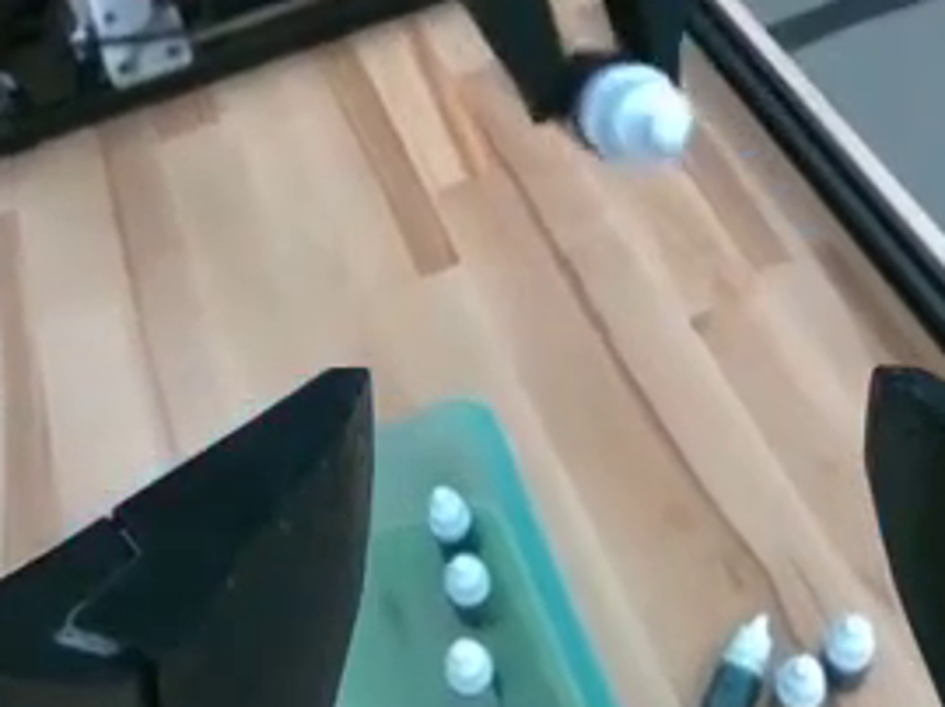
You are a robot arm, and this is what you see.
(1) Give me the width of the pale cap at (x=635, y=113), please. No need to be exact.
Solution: Approximately 0.02 metres.
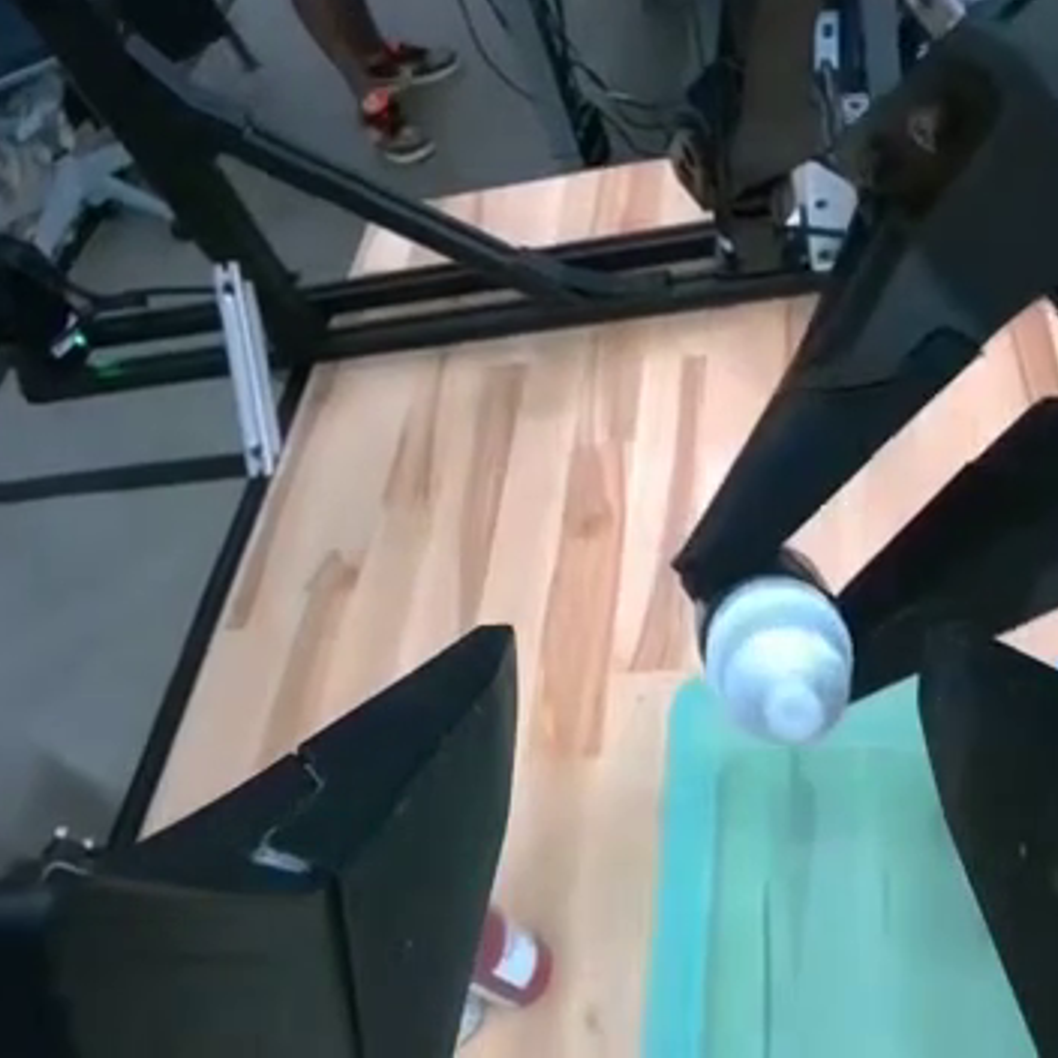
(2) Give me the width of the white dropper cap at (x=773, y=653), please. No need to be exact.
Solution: Approximately 0.02 metres.
